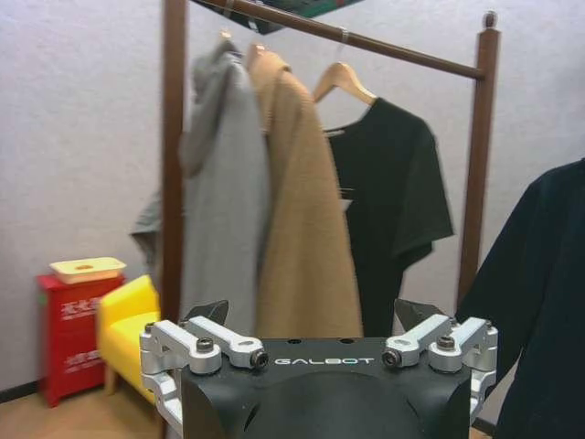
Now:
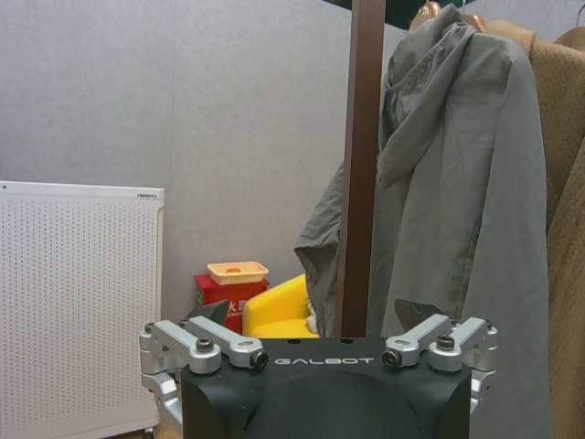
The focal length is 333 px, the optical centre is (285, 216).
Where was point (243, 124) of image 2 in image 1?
[91, 113]
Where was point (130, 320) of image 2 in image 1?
out of view
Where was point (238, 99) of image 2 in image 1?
[83, 85]
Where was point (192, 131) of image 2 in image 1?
[24, 116]
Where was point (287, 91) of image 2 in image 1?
[141, 82]
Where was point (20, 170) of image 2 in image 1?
out of view
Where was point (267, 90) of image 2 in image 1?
[118, 78]
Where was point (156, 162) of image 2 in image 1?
out of view
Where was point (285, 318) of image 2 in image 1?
[145, 311]
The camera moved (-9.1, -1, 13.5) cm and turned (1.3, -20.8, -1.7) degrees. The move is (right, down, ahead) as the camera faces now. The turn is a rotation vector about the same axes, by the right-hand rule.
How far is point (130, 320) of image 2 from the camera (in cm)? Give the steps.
Same point in image 1: out of view, so can't triangulate
Depth by eye: about 130.6 cm
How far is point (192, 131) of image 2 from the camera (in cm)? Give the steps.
Same point in image 1: (24, 116)
Lens distortion: small
Corrected for the turn = (24, 116) rotated by (-1.3, 20.8, 1.7) degrees = (184, 136)
Shift in x = 184 - 192 = -8 px, too small to triangulate
Depth by eye: about 173.9 cm
